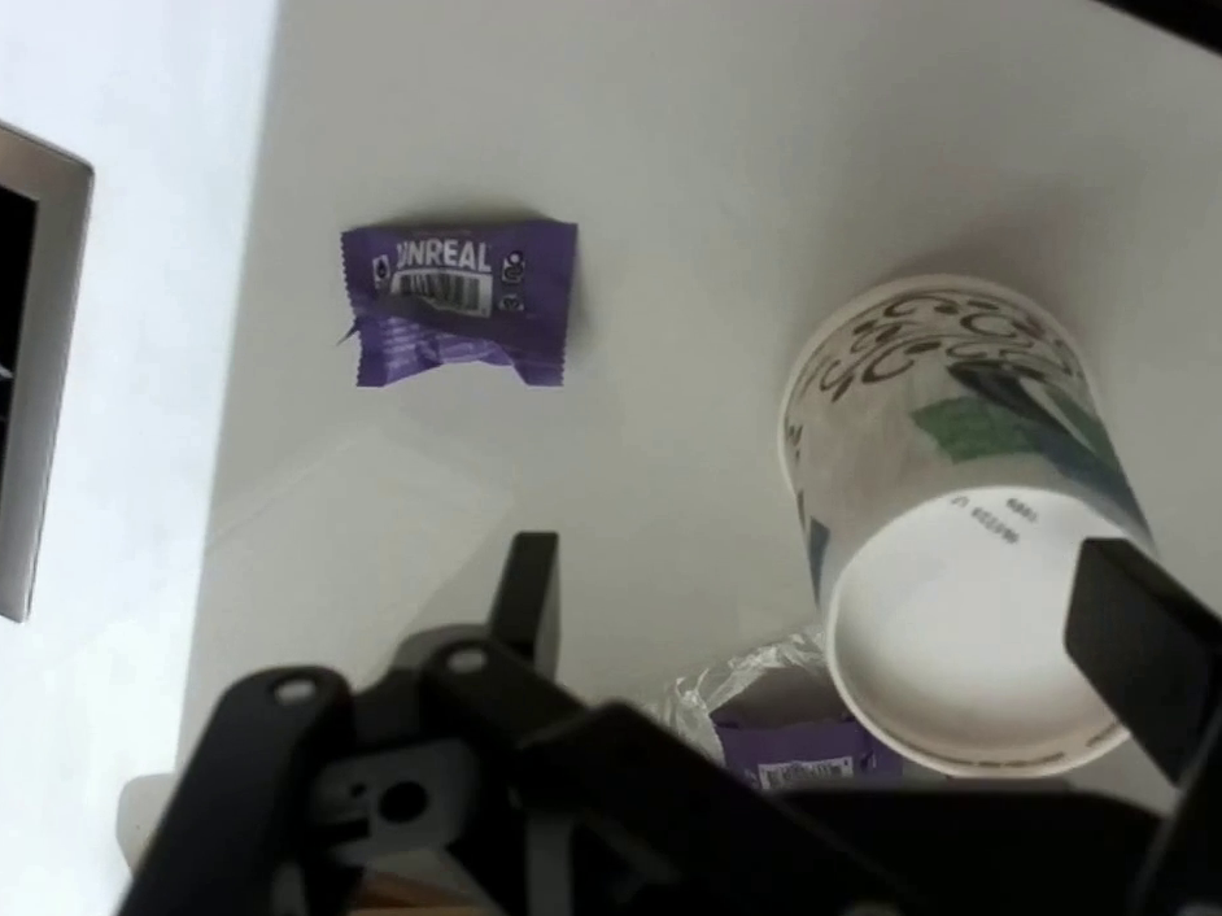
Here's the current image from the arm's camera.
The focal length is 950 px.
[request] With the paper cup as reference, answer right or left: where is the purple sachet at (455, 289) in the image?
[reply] left
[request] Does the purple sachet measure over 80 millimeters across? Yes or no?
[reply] no
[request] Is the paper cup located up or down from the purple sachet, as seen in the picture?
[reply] down
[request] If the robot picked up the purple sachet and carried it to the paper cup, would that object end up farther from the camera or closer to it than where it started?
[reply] closer
